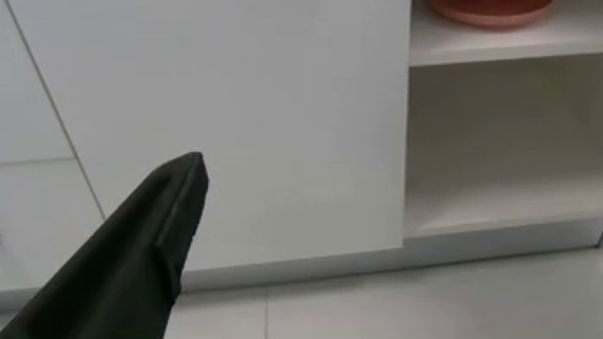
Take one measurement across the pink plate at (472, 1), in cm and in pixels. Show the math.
Actual size ≈ 15.9 cm
Edge pixels: (427, 0), (552, 3)
Size in the image = √((552 - 427)² + (3 - 0)²) = 125 px
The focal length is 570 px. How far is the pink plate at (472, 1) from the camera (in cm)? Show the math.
Distance = focal length · actual size / size in the image = 570 · 15.9 / 125 = 72.5 cm
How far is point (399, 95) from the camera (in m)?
0.68
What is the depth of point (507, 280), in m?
0.92
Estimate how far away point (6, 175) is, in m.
0.66
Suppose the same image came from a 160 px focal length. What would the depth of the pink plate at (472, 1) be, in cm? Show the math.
Distance = focal length · actual size / size in the image = 160 · 15.9 / 125 = 20.4 cm
